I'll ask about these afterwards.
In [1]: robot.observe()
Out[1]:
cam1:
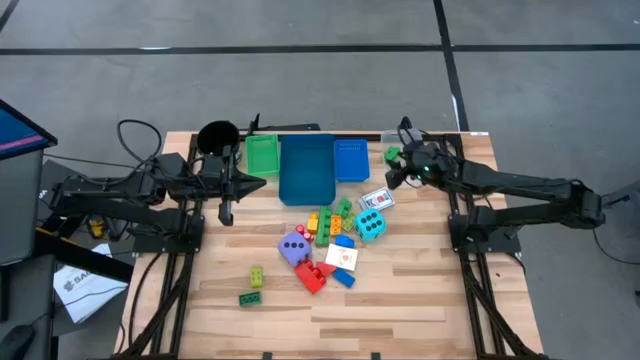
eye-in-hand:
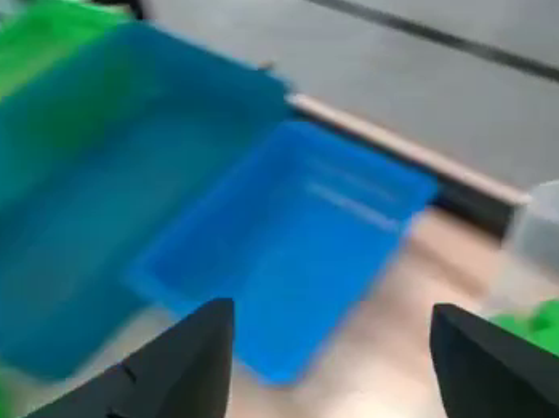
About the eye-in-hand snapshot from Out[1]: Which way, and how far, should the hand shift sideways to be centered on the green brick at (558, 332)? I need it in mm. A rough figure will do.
Right by 130 mm
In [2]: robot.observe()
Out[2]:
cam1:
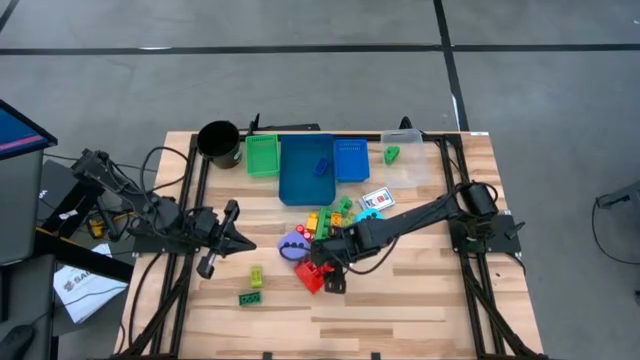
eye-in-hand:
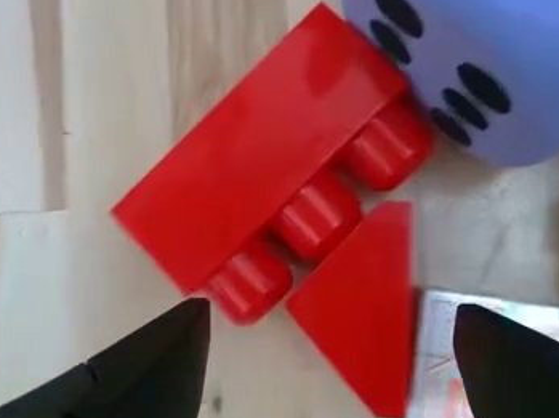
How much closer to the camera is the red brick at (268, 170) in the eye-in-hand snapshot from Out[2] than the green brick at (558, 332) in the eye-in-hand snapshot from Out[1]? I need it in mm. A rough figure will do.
106 mm
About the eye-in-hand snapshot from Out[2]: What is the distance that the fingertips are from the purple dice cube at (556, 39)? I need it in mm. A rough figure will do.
75 mm
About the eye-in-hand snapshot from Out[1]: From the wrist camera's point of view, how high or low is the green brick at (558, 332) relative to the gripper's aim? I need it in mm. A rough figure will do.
Down by 86 mm
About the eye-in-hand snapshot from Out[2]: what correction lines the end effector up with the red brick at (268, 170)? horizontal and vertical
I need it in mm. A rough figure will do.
Left by 16 mm; up by 17 mm
